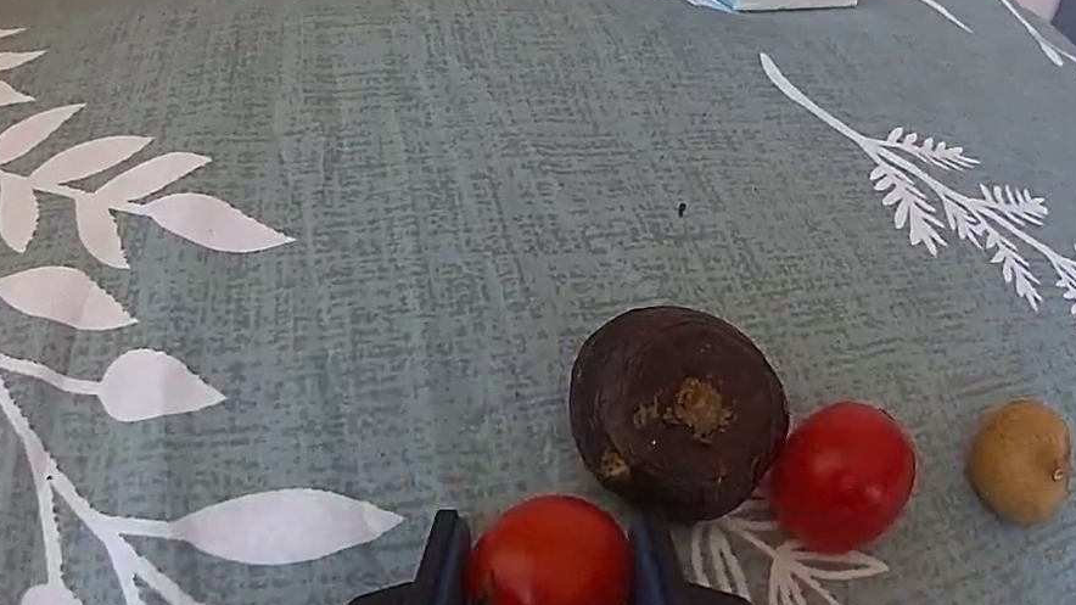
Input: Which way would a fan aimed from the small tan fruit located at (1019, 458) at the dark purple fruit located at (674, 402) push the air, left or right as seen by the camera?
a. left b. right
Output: a.
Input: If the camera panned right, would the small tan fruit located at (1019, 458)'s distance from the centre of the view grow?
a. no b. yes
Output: a.
